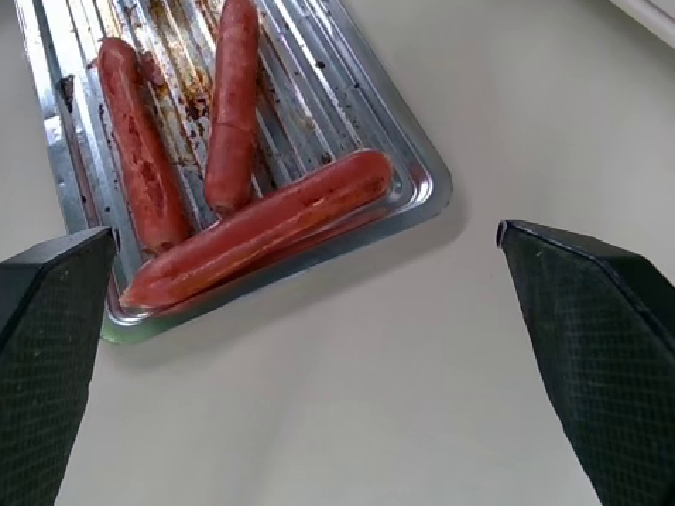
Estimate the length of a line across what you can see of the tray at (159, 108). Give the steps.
True span ≈ 14.8 cm
Opposite edges: (50, 155), (353, 27)
Span in pixels = sqrt((353 - 50)^2 + (155 - 27)^2) = 329 px
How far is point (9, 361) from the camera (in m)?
0.061
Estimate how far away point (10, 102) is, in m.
0.267
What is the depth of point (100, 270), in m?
0.093
